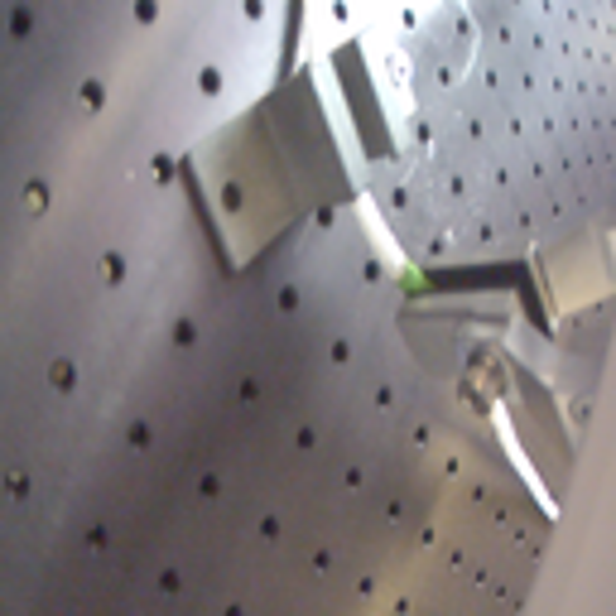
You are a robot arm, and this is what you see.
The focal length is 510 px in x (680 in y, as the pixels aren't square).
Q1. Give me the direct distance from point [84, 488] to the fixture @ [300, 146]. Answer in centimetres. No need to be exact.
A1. 9 centimetres.

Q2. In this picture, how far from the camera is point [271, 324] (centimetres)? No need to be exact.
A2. 16 centimetres.

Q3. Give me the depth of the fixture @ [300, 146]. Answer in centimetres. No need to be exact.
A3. 14 centimetres.

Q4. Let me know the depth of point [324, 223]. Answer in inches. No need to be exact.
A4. 7 inches.

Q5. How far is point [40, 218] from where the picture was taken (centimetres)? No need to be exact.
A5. 11 centimetres.

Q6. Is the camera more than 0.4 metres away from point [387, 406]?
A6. Nope.

